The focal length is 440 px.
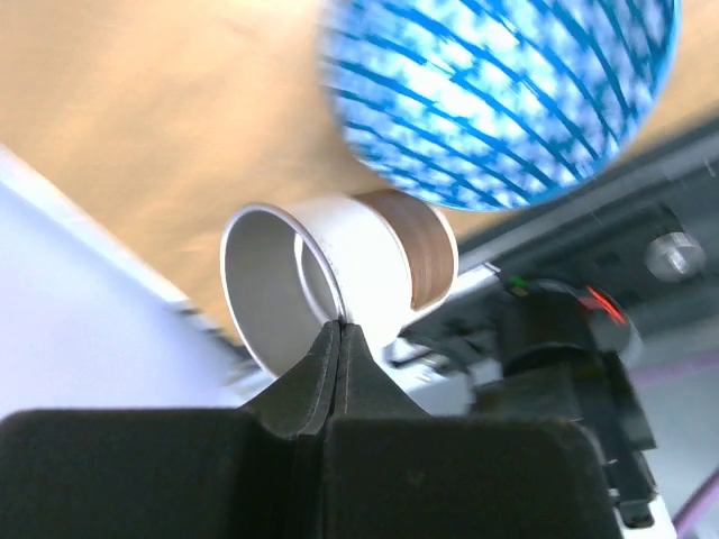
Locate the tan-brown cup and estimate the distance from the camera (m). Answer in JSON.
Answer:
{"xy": [371, 271], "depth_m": 0.152}

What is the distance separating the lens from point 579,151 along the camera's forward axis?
179 millimetres

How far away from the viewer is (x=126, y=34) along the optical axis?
0.771 ft

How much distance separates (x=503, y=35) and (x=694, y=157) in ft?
0.504

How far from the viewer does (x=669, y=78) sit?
0.215 meters

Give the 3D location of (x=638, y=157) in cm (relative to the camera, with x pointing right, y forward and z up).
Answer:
(15.4, 24.3, 6.5)

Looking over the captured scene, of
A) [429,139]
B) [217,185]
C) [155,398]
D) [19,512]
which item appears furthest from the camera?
[155,398]

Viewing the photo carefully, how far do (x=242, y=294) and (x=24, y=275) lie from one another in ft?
0.790

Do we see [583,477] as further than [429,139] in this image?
No

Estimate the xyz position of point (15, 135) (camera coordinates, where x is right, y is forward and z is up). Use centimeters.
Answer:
(-22.8, 28.5, 9.2)

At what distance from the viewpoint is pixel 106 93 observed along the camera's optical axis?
0.258m

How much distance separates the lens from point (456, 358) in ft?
1.199

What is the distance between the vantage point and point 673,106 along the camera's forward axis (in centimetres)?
22.3

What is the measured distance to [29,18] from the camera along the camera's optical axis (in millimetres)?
237

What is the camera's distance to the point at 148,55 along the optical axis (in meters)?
0.241

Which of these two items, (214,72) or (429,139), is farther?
(214,72)

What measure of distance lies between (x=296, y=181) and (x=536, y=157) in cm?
14.9

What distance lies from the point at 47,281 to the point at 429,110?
316mm
